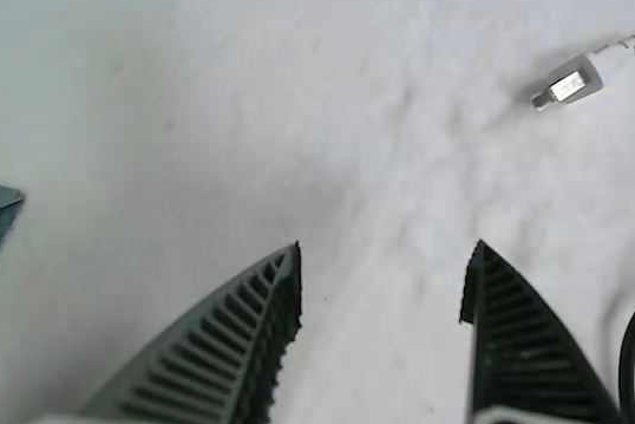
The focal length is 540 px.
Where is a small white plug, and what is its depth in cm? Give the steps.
Pixel: (580, 78)
Opposite edges: (585, 55), (602, 88)
Size in the image = √((602 − 585)² + (88 − 55)²) = 37 px
True size ≈ 1.1 cm
Depth = focal length × true size / size in the image = 540 × 1.1 / 37 = 16.1 cm
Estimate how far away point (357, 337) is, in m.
0.159
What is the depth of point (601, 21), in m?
0.186
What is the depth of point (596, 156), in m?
0.172
